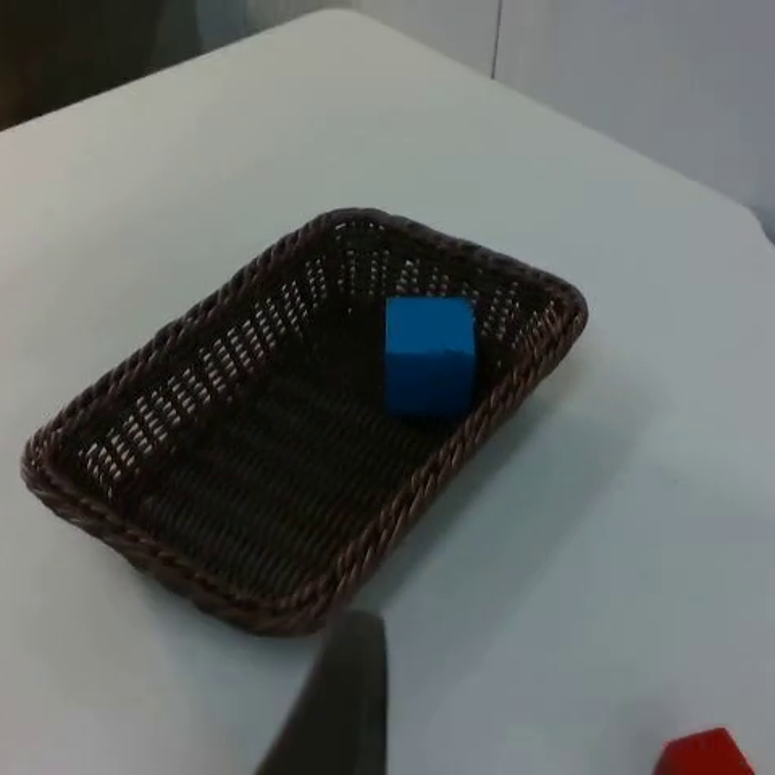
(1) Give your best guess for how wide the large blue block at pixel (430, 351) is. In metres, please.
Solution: Roughly 0.050 m
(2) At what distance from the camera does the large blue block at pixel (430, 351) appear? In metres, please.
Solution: Roughly 0.541 m
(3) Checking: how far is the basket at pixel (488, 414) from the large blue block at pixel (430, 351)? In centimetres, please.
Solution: Roughly 5.8 cm
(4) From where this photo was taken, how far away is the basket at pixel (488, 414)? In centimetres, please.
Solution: Roughly 50.2 cm
